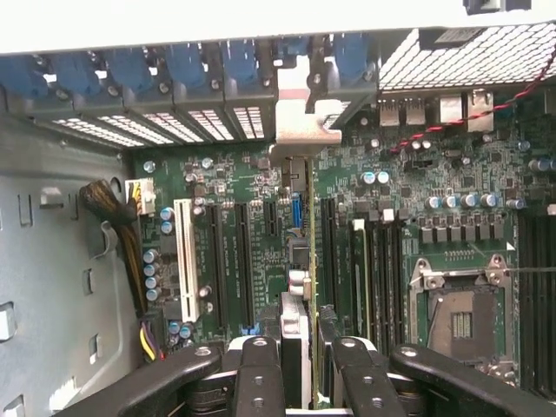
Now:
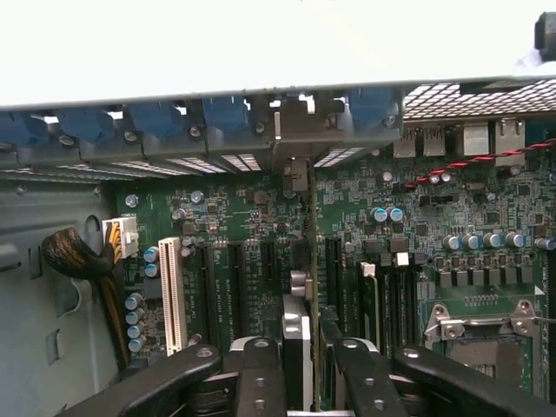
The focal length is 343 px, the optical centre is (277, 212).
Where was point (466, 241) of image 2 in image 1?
[445, 202]
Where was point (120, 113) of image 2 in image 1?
[155, 69]
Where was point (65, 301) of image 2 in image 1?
[95, 246]
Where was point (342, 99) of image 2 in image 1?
[330, 56]
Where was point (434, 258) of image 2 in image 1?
[417, 217]
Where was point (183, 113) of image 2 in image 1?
[206, 69]
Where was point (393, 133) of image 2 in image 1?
[371, 86]
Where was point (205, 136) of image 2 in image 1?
[223, 88]
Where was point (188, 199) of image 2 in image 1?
[199, 165]
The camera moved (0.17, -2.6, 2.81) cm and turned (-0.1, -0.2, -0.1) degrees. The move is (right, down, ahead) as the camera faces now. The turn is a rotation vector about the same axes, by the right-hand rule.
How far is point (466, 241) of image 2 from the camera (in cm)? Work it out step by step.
Match in image 1: (445, 202)
Lens distortion: small
Corrected for the turn = (445, 202) rotated by (0.1, 0.2, 0.1) degrees = (447, 202)
Parallax in y = 202 - 241 = -39 px
Pixels from centre = 202 - 212 = -10 px
Depth = (focal length * move down - pixels from centre * move ahead) / parallax = (343 * (-2.6) - (-10) * 2.81) / (-39) = (-891.8 - (-28.1)) / (-39) = -863.7 / (-39) = 22.1 cm
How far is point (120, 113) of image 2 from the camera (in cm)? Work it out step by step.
Match in image 1: (155, 69)
Lens distortion: small
Corrected for the turn = (155, 69) rotated by (0.1, 0.2, 0.1) degrees = (157, 68)
Parallax in y = 68 - 113 = -45 px
Pixels from centre = 68 - 212 = -144 px
Depth = (focal length * move down - pixels from centre * move ahead) / parallax = (343 * (-2.6) - (-144) * 2.81) / (-45) = (-891.8 - (-404.64)) / (-45) = -487.16 / (-45) = 10.8 cm
